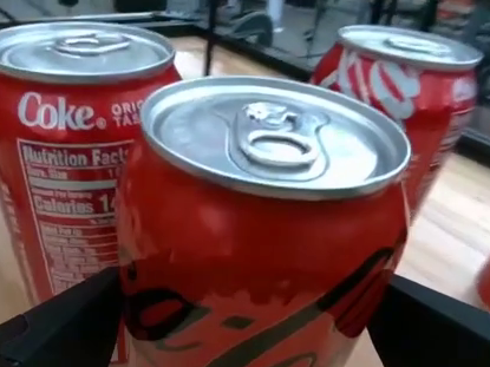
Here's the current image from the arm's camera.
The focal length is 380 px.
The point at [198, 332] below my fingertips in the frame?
yes
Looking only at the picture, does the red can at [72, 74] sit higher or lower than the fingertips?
higher
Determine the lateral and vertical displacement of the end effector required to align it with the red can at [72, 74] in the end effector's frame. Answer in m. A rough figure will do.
left 0.05 m / up 0.06 m
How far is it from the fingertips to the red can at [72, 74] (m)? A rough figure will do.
0.07 m
